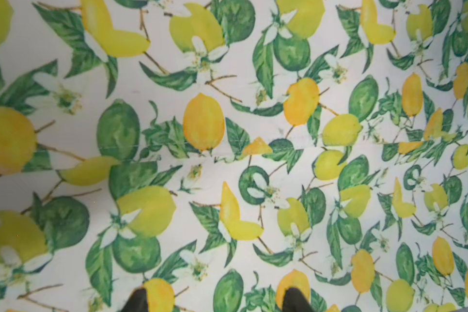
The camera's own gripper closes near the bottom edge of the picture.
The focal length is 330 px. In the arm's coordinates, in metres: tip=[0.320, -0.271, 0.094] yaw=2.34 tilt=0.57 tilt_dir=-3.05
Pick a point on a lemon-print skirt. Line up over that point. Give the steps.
Lemon-print skirt: pixel (224, 124)
Where the gripper would land: (165, 236)
Error right in the picture: about 0.028 m
Error up in the picture: about 0.049 m
Picture right, in the arm's axes = (cos(yaw), sin(yaw)) = (cos(2.34), sin(2.34)) = (-0.696, 0.718)
Picture up, in the arm's axes = (-sin(yaw), cos(yaw)) = (-0.718, -0.696)
Move = error right * picture right + error up * picture up = 0.028 * (-0.696, 0.718) + 0.049 * (-0.718, -0.696) = (-0.055, -0.014) m
Target = tip + move = (0.320, -0.271) + (-0.055, -0.014) = (0.265, -0.285) m
Length of the move = sqrt((-0.055)^2 + (-0.014)^2) = 0.057 m
Already lined up (within 0.02 m)? 0.057 >= 0.02, so no
